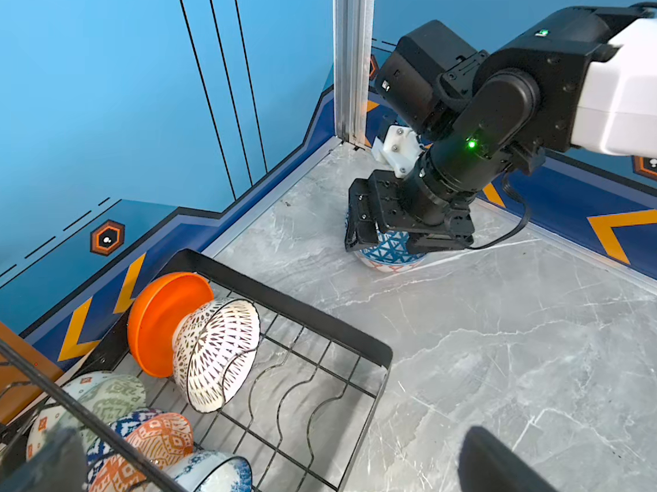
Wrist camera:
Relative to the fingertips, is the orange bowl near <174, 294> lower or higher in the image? Higher
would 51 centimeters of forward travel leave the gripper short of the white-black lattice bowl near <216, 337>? No
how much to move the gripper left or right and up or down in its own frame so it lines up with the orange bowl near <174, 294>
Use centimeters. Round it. Left 11 centimeters; down 17 centimeters
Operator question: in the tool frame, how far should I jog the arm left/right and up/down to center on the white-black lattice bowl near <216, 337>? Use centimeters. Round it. Left 6 centimeters; down 19 centimeters
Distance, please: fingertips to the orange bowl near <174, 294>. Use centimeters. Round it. ~35 centimeters
